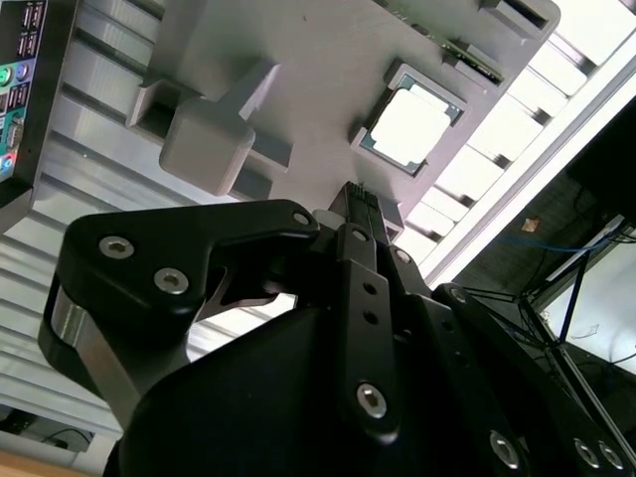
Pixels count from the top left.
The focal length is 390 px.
How far back from the lens is the spot at (133, 318)?
a: 2.8 in b: 5.0 in
a
depth of the spot at (490, 302) relative to the spot at (487, 15), how much more
a: 10.8 in b: 22.1 in c: 45.2 in d: 5.3 in
c
In this picture, how far from the camera is the spot at (383, 327)?
a: 5.7 in b: 9.6 in c: 16.2 in d: 3.4 in
d
How far back from the lens is the spot at (312, 221)?
a: 3.3 in b: 4.8 in
b
Camera-to-spot at (281, 87) range?
a: 10.5 in b: 1.7 in c: 3.1 in d: 5.7 in
a
how far away is the spot at (458, 399) from the camera in this shot
a: 5.0 in b: 2.8 in
b
The spot at (458, 399) and the spot at (490, 302): distance?
a: 80.5 in b: 57.4 in
b
